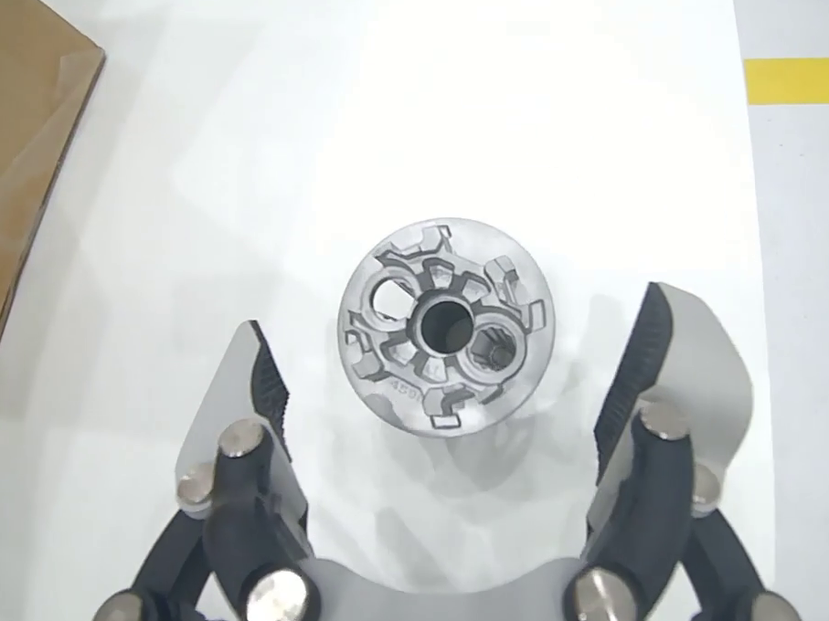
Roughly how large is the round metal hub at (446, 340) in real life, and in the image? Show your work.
Physical size ≈ 5.3 cm
Opposite edges: (441, 219), (451, 435)
Apparent size = √((451 - 441)² + (435 - 219)²) = 216 px
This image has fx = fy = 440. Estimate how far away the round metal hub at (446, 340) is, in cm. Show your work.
Distance from the camera = focal length · physical size / apparent size = 440 · 5.3 / 216 = 10.8 cm
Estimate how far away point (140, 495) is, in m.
0.184
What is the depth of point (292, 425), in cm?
17.6
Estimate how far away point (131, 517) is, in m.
0.183
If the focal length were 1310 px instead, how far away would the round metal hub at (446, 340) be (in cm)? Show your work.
Distance from the camera = focal length · physical size / apparent size = 1310 · 5.3 / 216 = 32.1 cm
